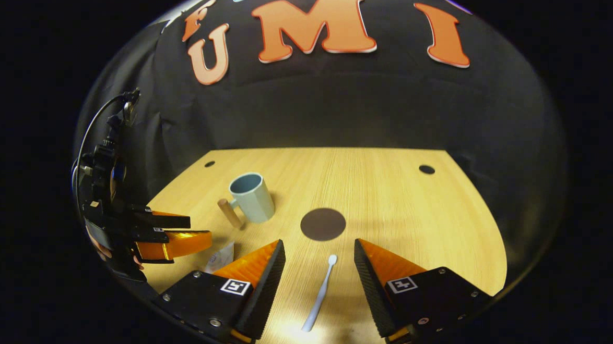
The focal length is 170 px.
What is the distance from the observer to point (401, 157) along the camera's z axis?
1.634ft

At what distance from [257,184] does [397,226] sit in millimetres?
320

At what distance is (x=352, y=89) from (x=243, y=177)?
0.412m

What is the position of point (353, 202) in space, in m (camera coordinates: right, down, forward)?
(0.110, 0.082, 0.377)

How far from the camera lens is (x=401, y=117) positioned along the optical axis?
0.445 m

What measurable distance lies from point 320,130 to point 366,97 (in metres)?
0.206

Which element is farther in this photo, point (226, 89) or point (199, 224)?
point (226, 89)

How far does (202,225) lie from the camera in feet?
1.189

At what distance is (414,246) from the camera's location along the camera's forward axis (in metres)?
0.237

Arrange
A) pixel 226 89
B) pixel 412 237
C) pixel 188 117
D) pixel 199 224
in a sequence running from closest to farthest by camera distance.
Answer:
pixel 412 237, pixel 199 224, pixel 226 89, pixel 188 117

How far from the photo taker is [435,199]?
0.320 metres

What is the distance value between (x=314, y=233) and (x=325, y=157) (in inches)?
12.67

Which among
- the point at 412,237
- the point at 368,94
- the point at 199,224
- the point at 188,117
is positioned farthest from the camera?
the point at 188,117

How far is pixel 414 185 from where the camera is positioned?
0.382 m

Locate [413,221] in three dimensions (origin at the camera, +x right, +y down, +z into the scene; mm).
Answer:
(227, 121, 290)

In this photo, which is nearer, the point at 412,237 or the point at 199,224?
the point at 412,237

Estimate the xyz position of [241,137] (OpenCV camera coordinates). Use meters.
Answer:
(-0.284, -0.169, 0.676)

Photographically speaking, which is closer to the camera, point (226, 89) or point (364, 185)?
point (364, 185)

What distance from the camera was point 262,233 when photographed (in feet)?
1.090

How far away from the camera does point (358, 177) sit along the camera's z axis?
456 mm

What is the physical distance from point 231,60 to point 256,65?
118 mm

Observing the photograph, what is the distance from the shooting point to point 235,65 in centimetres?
44.7

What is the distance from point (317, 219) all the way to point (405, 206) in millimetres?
208
